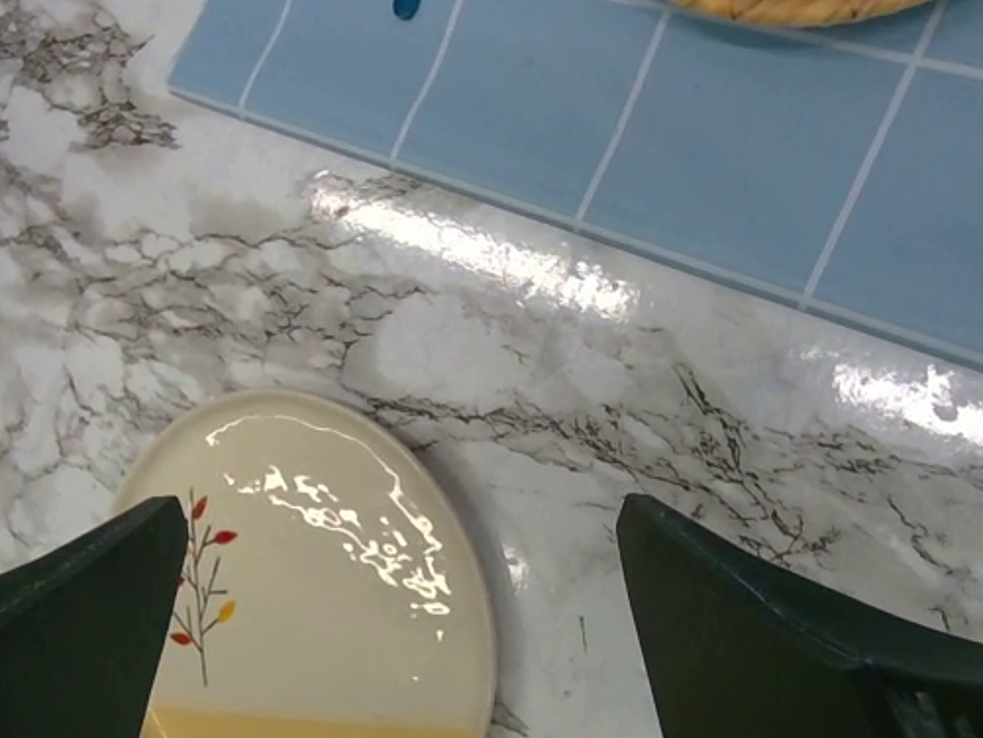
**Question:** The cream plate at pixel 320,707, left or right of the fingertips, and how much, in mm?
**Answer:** left 41 millimeters

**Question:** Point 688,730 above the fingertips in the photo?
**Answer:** no

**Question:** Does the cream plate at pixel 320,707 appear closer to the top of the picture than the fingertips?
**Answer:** no

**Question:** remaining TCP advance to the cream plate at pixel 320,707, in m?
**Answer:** 0.037 meters

